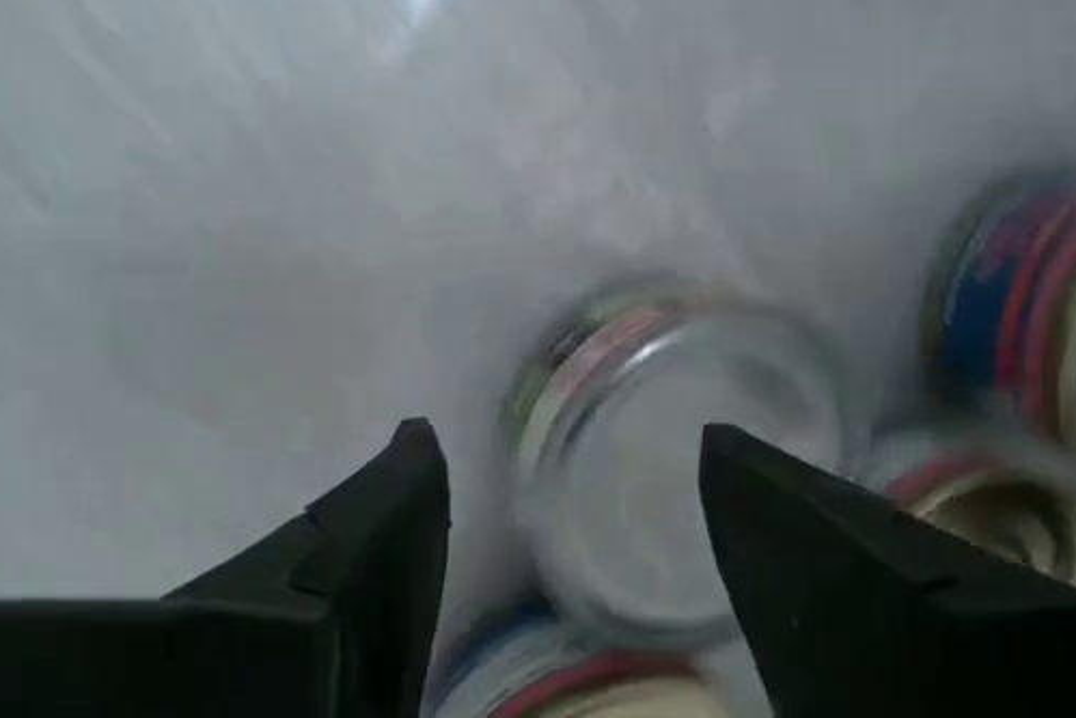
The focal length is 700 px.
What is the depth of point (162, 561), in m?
0.160
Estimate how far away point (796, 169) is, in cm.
18.1
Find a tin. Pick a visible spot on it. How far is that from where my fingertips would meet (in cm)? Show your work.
Where the fingertips would meet: at (579, 452), depth ≈ 10.9 cm
Tin: at (630, 589), depth ≈ 16.3 cm
Forward = object depth - fingertip depth = 16.3 - 10.9 = 5.4 cm
Right of the fingertips ≈ 1.7 cm
Down from the fingertips ≈ 4.1 cm
Distance = sqrt(forward^2 + right^2 + down^2) = sqrt(5.4^2 + 1.7^2 + 4.1^2) = 7.0 cm
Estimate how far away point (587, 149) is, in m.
0.164
